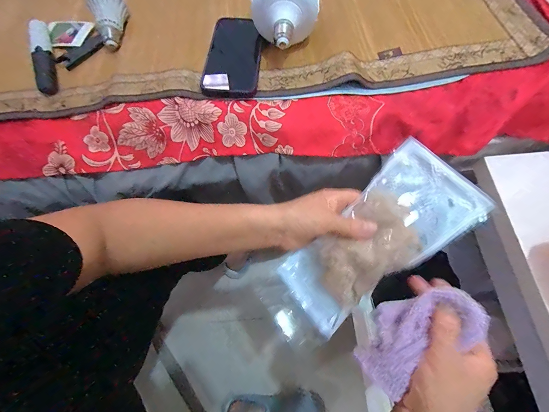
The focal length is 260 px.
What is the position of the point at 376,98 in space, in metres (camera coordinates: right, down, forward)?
(0.139, -0.147, 0.348)

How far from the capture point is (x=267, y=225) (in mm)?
281

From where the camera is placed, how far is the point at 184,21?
0.410 metres

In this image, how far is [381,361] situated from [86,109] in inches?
18.80

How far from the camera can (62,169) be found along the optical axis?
0.355 metres

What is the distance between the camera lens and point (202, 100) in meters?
0.350

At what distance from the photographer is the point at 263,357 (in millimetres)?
675

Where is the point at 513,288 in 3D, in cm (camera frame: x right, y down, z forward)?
(32.0, 11.1, 34.2)

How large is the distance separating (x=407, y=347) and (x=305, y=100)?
0.314 metres

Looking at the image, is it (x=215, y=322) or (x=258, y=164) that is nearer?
(x=258, y=164)

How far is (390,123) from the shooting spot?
0.342 m

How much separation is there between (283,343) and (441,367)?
1.746 ft

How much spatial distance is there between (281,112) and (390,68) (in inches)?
6.96

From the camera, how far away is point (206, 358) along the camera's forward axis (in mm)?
679

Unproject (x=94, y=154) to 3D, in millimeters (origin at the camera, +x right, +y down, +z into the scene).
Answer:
(-254, -72, 360)

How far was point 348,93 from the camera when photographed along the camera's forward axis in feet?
1.157

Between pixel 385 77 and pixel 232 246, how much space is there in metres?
0.317

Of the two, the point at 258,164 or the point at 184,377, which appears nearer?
the point at 258,164

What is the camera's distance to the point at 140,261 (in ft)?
0.928

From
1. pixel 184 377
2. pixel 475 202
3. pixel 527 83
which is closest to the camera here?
pixel 475 202

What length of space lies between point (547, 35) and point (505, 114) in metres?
0.168

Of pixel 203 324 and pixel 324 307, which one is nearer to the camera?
pixel 324 307

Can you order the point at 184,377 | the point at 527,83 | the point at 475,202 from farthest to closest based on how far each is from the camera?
1. the point at 184,377
2. the point at 527,83
3. the point at 475,202
